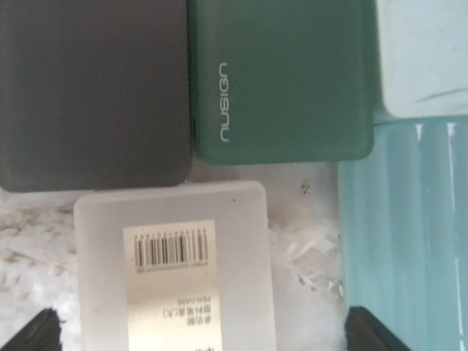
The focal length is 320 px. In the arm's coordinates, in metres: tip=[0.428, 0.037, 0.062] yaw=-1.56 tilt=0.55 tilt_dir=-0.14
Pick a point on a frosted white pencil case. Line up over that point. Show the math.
Frosted white pencil case: pixel (174, 305)
Where the gripper would land: (200, 297)
Gap right in the picture ~ -0.009 m
Gap up in the picture ~ -0.003 m
Picture right, in the arm's axes = (cos(yaw), sin(yaw)) = (cos(-1.56), sin(-1.56)) = (0.011, -1.000)
Picture up, in the arm's axes = (-sin(yaw), cos(yaw)) = (1.000, 0.011)
Move = gap right * picture right + gap up * picture up = -0.009 * (0.011, -1.000) + (-0.003) * (1.000, 0.011) = (-0.003, 0.009) m
Goal = tip + move = (0.428, 0.037) + (-0.003, 0.009) = (0.425, 0.046) m
Length of the move = sqrt((-0.003)**2 + 0.009**2) = 0.009 m
Already lined up (within 0.02 m)? 0.009 < 0.02, so yes
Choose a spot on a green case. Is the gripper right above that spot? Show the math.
Green case: pixel (278, 6)
Where the gripper would land: (200, 297)
Gap right in the picture ~ 0.028 m
Gap up in the picture ~ 0.100 m
Picture right, in the arm's axes = (cos(yaw), sin(yaw)) = (cos(-1.56), sin(-1.56)) = (0.011, -1.000)
Picture up, in the arm's axes = (-sin(yaw), cos(yaw)) = (1.000, 0.011)
Move = gap right * picture right + gap up * picture up = 0.028 * (0.011, -1.000) + 0.100 * (1.000, 0.011) = (0.100, -0.027) m
Goal = tip + move = (0.428, 0.037) + (0.100, -0.027) = (0.528, 0.010) m
Length of the move = sqrt(0.100**2 + (-0.027)**2) = 0.104 m
Lined up (within 0.02 m)? 0.104 >= 0.02, so no
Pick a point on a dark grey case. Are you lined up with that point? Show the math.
Dark grey case: pixel (89, 31)
Where the gripper would land: (200, 297)
Gap right in the picture ~ -0.040 m
Gap up in the picture ~ 0.087 m
Picture right, in the arm's axes = (cos(yaw), sin(yaw)) = (cos(-1.56), sin(-1.56)) = (0.011, -1.000)
Picture up, in the arm's axes = (-sin(yaw), cos(yaw)) = (1.000, 0.011)
Move = gap right * picture right + gap up * picture up = -0.040 * (0.011, -1.000) + 0.087 * (1.000, 0.011) = (0.087, 0.041) m
Goal = tip + move = (0.428, 0.037) + (0.087, 0.041) = (0.515, 0.078) m
Length of the move = sqrt(0.087**2 + 0.041**2) = 0.096 m
Lined up (within 0.02 m)? 0.096 >= 0.02, so no
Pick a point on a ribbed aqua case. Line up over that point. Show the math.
Ribbed aqua case: pixel (432, 255)
Where the gripper would land: (200, 297)
Gap right in the picture ~ 0.095 m
Gap up in the picture ~ 0.012 m
Picture right, in the arm's axes = (cos(yaw), sin(yaw)) = (cos(-1.56), sin(-1.56)) = (0.011, -1.000)
Picture up, in the arm's axes = (-sin(yaw), cos(yaw)) = (1.000, 0.011)
Move = gap right * picture right + gap up * picture up = 0.095 * (0.011, -1.000) + 0.012 * (1.000, 0.011) = (0.013, -0.095) m
Goal = tip + move = (0.428, 0.037) + (0.013, -0.095) = (0.441, -0.058) m
Length of the move = sqrt(0.013**2 + (-0.095)**2) = 0.096 m
Already lined up (within 0.02 m)? 0.096 >= 0.02, so no
